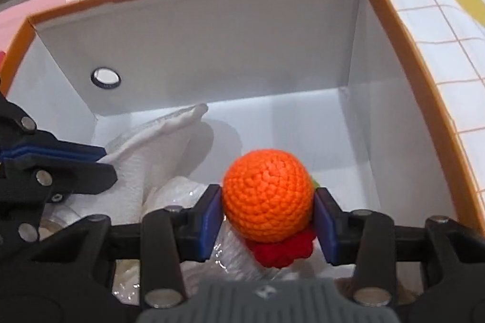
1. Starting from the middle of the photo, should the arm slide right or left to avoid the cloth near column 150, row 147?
Right
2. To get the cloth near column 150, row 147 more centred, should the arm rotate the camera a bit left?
Yes
